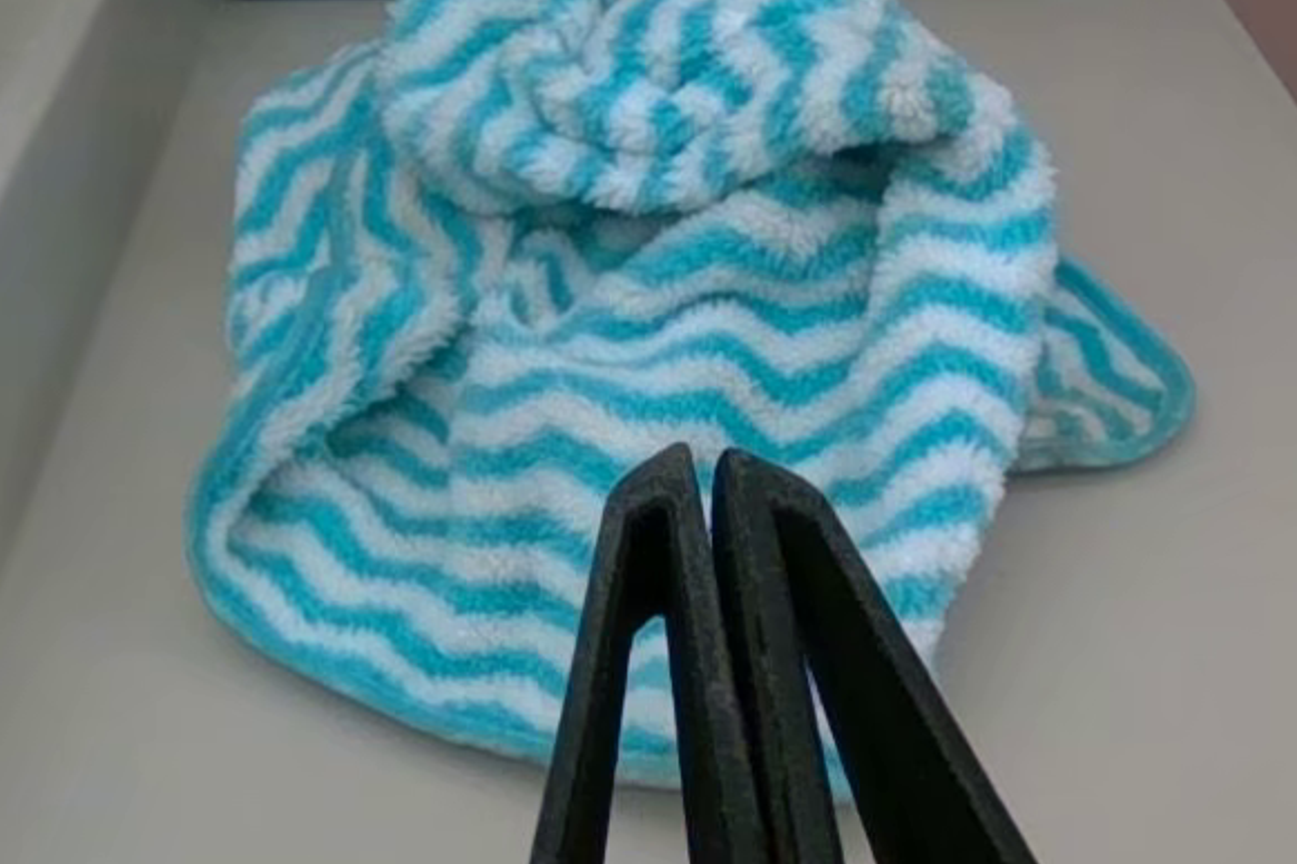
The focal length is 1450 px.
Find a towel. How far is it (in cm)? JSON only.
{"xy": [644, 215], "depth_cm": 33.8}
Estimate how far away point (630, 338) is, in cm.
32.8
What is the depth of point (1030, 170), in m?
0.30
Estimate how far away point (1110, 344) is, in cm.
34.8
